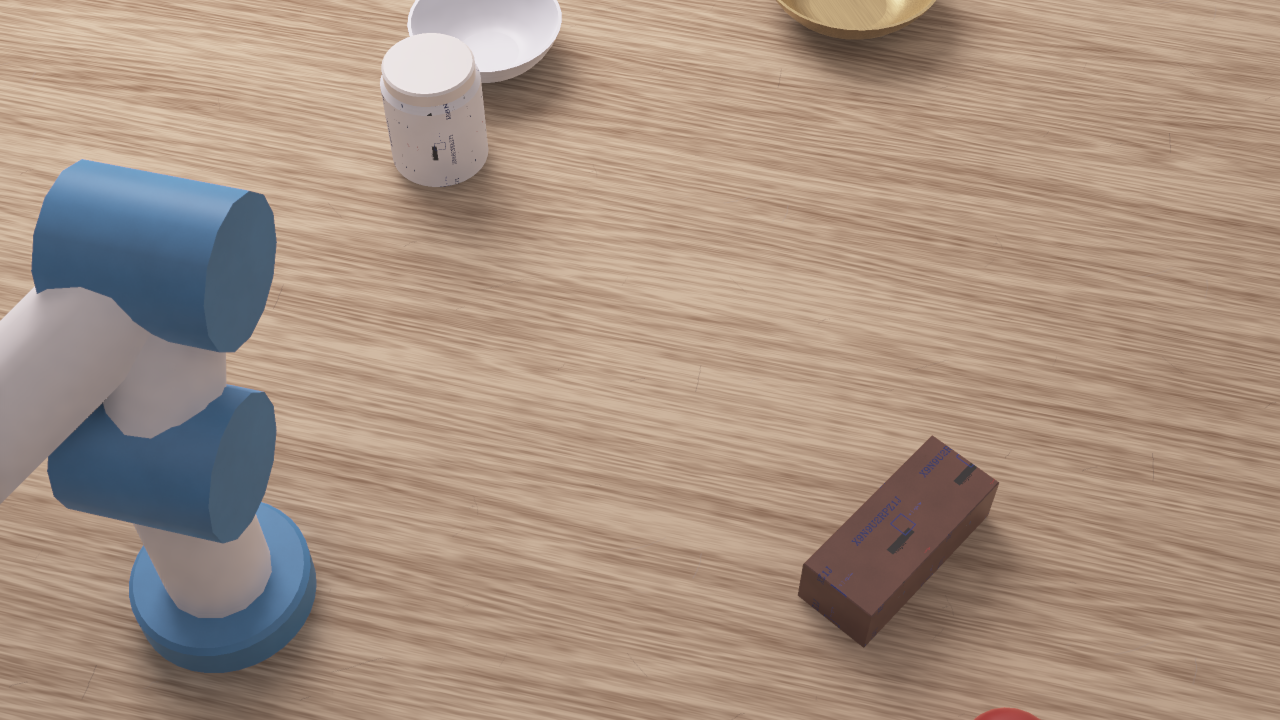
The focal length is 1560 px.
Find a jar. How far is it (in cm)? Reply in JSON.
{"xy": [434, 109], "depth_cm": 130.9}
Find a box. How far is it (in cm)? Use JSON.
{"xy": [897, 540], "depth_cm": 111.5}
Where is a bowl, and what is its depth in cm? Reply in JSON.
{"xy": [493, 31], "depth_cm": 150.4}
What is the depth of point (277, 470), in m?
1.207
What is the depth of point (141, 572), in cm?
111.3
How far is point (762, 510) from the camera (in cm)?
118.6
